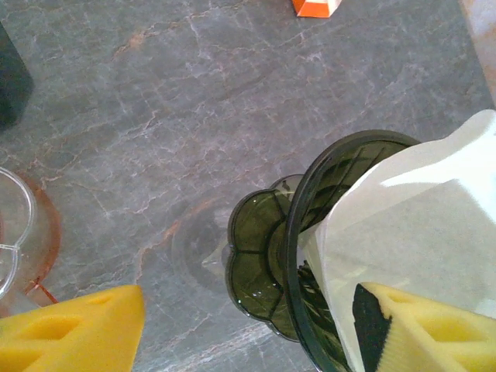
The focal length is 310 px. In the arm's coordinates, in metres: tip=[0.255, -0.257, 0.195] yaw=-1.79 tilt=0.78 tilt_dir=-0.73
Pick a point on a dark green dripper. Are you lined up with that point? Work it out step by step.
Dark green dripper: at (267, 256)
Spot straight below the gripper: (155, 270)
Offset right in the image ~ 0.043 m
Offset up in the image ~ 0.012 m
Image right, in the arm's axes = (cos(yaw), sin(yaw)) = (cos(-1.79), sin(-1.79)) = (-0.217, -0.976)
Image up, in the arm's axes = (-sin(yaw), cos(yaw)) = (0.976, -0.217)
Move = offset right * image right + offset up * image up = 0.043 * (-0.217, -0.976) + 0.012 * (0.976, -0.217) = (0.002, -0.045) m
New position = tip + move = (0.255, -0.257) + (0.002, -0.045) = (0.257, -0.302) m
Length of the move = sqrt(0.002**2 + (-0.045)**2) = 0.045 m
Lined up (within 0.02 m)? 0.045 >= 0.02, so no
